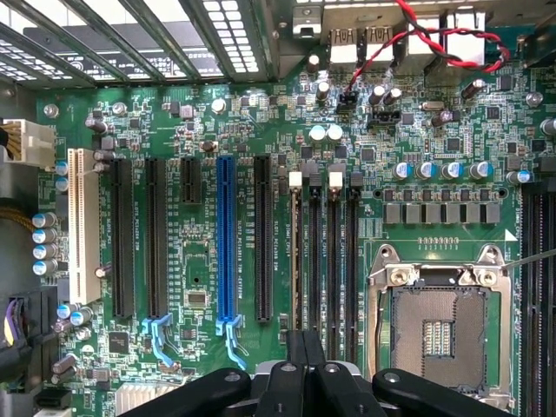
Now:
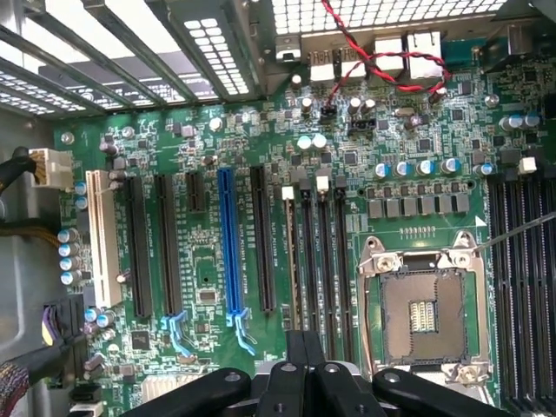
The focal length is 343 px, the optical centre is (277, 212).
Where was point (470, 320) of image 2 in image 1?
[491, 346]
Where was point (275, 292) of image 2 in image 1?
[273, 299]
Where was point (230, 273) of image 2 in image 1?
[224, 274]
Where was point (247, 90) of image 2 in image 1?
[257, 69]
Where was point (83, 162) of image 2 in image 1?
[68, 138]
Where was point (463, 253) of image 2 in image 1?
[489, 270]
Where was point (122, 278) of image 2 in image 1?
[102, 272]
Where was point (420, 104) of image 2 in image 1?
[451, 98]
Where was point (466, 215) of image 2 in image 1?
[495, 228]
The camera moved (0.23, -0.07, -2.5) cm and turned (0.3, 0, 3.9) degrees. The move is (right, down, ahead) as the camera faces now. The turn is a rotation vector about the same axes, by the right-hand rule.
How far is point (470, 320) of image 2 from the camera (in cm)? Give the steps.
Match in image 1: (491, 346)
Lens distortion: small
Corrected for the turn = (491, 346) rotated by (-0.3, 0, -3.9) degrees = (500, 333)
Shift in x = 500 - 470 = 30 px
Pixels from centre = 500 - 277 = 223 px
Depth = (focal length · move right - pixels from centre · move ahead) / shift = (343 · 0.23 - 223 · (-2.5)) / 30 = (78.89 - (-557.5)) / 30 = 636.39 / 30 = 21.2 cm
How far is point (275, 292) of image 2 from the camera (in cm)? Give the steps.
Match in image 1: (273, 299)
Lens distortion: small
Corrected for the turn = (273, 299) rotated by (-0.3, 0, -3.9) degrees = (279, 301)
Shift in y = 301 - 292 = 9 px, too small to triangulate
Depth ≈ 21.9 cm
